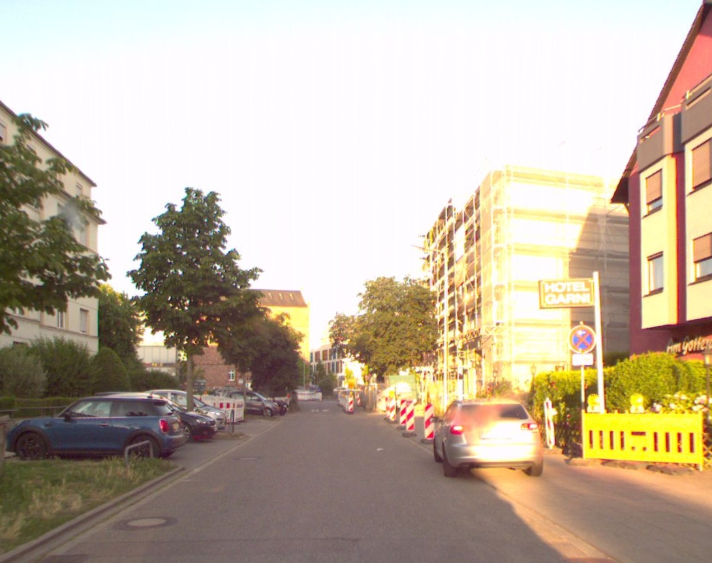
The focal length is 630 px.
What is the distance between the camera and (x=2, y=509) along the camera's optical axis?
23.5 feet

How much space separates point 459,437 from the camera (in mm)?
10813

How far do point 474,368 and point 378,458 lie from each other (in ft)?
98.7

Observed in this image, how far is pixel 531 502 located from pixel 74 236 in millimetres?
7295

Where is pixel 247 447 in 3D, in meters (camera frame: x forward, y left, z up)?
(18.20, 3.26, -4.88)

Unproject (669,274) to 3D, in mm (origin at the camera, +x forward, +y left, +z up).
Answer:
(21817, -10290, 102)

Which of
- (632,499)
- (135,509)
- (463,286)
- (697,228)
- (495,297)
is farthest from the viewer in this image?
(463,286)

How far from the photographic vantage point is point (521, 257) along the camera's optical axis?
36.5 metres

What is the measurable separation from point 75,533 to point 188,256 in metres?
14.9

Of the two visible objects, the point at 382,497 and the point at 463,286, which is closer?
the point at 382,497

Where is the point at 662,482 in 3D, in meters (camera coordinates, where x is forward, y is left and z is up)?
(10.60, -5.16, -3.36)

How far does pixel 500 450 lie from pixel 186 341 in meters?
13.7

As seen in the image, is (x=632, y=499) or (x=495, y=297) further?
(x=495, y=297)

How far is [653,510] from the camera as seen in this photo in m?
8.07

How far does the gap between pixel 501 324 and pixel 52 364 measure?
879 inches

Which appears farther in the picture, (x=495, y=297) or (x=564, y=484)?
(x=495, y=297)

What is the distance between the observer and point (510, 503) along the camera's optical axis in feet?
28.9

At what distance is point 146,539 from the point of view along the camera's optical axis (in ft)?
21.2

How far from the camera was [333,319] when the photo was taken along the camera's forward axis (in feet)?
167

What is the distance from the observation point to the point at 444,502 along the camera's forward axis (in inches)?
347

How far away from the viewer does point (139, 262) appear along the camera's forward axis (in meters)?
20.8

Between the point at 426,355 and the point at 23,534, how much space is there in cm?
5126

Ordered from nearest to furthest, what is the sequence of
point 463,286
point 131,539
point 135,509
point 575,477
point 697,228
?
point 131,539, point 135,509, point 575,477, point 697,228, point 463,286
